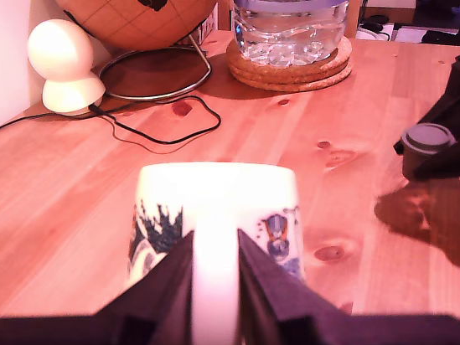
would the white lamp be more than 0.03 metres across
yep
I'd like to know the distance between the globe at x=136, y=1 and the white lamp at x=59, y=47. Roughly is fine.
approx. 0.11 metres
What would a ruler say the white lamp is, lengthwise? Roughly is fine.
approx. 0.12 metres
